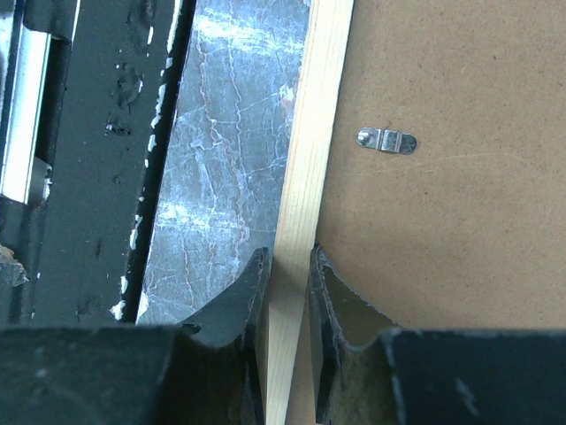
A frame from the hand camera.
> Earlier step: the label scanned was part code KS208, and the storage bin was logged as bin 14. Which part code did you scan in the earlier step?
The part code scanned earlier was KS208.
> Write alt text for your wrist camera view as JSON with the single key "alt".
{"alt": "Black gripper fingers around a pale wooden strip, beside a brown board with a small metal clip and a cracked grey surface"}
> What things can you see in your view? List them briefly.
Black gripper fingers, pale wooden strip, brown board, small metal clip, cracked grey surface, chipped black frame, silver metal piece
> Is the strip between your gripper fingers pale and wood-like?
Yes, it is.
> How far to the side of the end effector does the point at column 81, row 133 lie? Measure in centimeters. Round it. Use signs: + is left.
9
